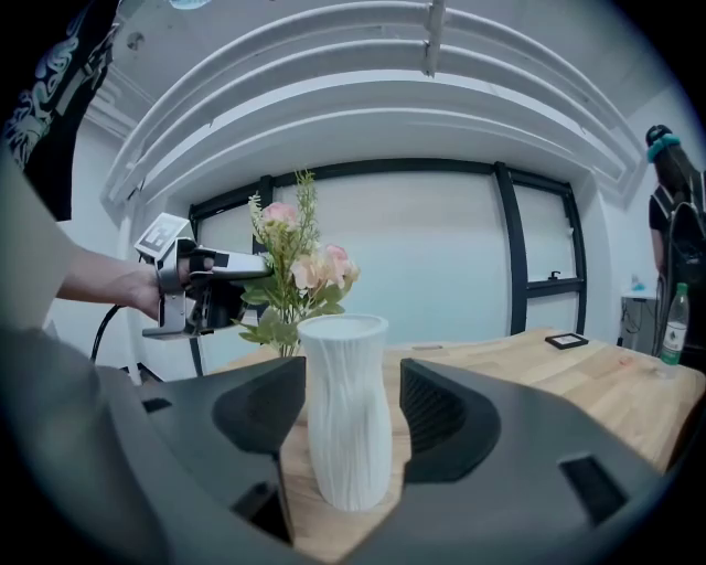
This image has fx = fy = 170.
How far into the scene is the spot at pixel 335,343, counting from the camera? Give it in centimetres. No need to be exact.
About 10 cm

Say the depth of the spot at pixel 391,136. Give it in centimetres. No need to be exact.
About 74 cm

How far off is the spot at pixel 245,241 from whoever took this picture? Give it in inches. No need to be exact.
About 42 in

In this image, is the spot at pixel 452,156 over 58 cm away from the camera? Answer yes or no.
Yes

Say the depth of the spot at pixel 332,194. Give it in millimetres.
About 1036 mm

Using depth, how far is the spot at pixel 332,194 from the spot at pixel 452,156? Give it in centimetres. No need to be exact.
About 85 cm

